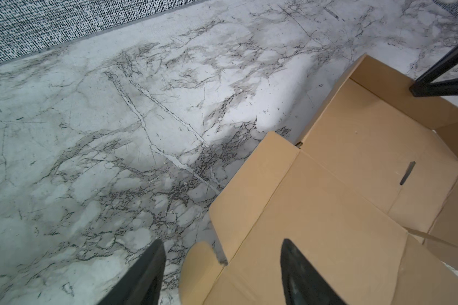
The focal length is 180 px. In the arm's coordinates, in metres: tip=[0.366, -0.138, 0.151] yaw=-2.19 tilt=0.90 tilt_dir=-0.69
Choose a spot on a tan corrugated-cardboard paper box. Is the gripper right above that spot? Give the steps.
Tan corrugated-cardboard paper box: at (329, 195)
Going straight down, the gripper lands at: (209, 239)
Error right in the image ~ 0.149 m
Error up in the image ~ 0.047 m
Image right, in the arm's axes = (cos(yaw), sin(yaw)) = (cos(-2.19), sin(-2.19)) = (-0.580, -0.814)
Image up, in the arm's axes = (-sin(yaw), cos(yaw)) = (0.814, -0.580)
Move = error right * image right + error up * image up = 0.149 * (-0.580, -0.814) + 0.047 * (0.814, -0.580) = (-0.048, -0.149) m
Target = tip + move = (0.366, -0.138) + (-0.048, -0.149) = (0.318, -0.287) m
Distance to move = sqrt((-0.048)**2 + (-0.149)**2) = 0.157 m
Lined up (within 0.02 m)? 0.157 >= 0.02, so no
